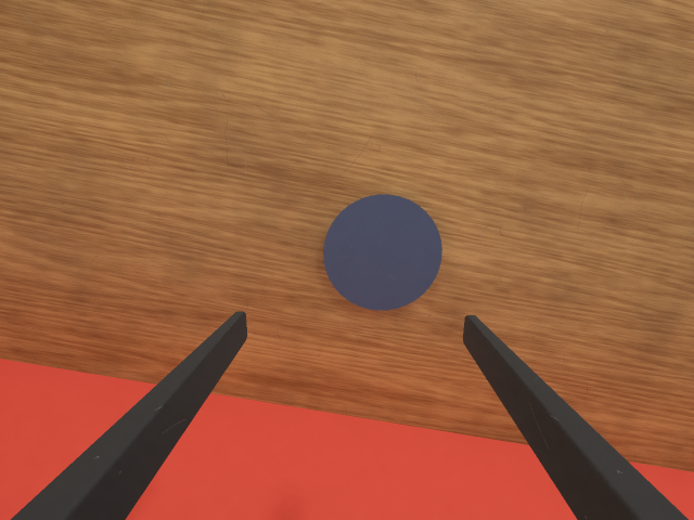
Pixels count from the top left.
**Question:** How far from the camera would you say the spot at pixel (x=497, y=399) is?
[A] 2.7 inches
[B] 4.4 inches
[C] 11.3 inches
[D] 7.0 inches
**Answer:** [C]

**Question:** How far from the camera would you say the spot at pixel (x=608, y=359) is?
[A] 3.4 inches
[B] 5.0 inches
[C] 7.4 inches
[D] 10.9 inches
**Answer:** [D]

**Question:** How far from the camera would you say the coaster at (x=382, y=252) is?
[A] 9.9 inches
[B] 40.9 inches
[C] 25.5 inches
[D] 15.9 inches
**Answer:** [A]

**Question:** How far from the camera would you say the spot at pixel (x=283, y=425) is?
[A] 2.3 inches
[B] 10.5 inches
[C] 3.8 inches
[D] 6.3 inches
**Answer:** [B]

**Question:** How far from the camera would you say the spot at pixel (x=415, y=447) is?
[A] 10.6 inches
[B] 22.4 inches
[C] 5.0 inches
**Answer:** [A]

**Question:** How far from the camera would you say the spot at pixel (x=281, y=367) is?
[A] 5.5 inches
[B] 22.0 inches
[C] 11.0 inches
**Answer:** [C]

